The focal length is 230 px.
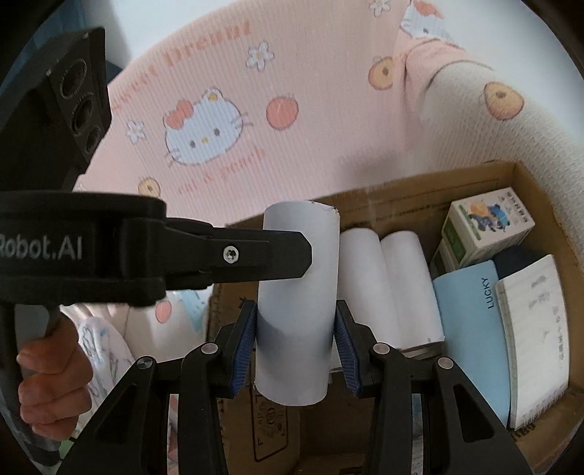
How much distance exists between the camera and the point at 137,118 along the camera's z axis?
1.068 feet

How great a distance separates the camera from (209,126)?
36.1cm

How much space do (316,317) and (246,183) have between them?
372 mm

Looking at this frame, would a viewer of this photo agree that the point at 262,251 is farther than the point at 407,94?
No

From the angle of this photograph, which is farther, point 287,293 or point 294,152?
point 294,152

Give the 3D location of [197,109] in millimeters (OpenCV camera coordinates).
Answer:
(-175, -249, 336)

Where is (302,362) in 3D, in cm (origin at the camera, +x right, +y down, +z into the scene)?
(0.5, 5.7, 9.8)

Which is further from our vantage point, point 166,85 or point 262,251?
point 166,85

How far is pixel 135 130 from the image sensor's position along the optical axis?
342 millimetres

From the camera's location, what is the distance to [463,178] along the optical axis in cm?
16.6

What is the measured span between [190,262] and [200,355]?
0.120ft

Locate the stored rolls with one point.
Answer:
[386,281]

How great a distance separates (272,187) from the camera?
425 mm

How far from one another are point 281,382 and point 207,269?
72mm

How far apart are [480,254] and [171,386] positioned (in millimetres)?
230

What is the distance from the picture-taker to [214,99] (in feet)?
1.073

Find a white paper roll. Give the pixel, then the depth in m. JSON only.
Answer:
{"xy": [298, 303], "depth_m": 0.101}

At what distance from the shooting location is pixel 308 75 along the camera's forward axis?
0.302 m

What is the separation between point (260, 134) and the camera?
37.5 centimetres
